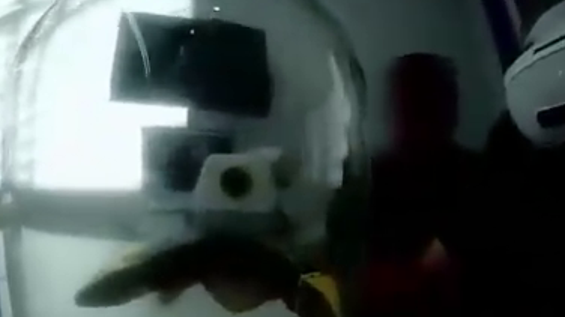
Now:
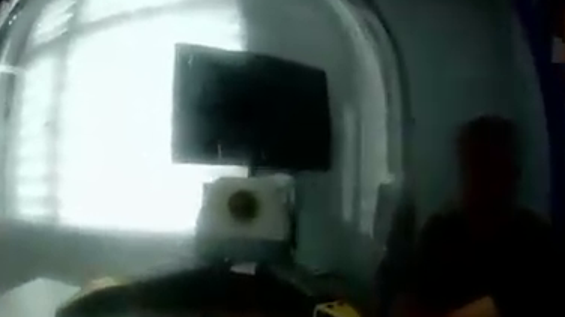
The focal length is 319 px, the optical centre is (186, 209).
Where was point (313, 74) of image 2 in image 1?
[252, 33]
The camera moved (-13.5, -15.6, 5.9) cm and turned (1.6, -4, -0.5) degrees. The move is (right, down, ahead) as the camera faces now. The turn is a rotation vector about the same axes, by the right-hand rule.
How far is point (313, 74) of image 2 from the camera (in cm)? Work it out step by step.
Match in image 1: (252, 33)
Lens distortion: too large to triangulate
Depth by eye: about 108.9 cm
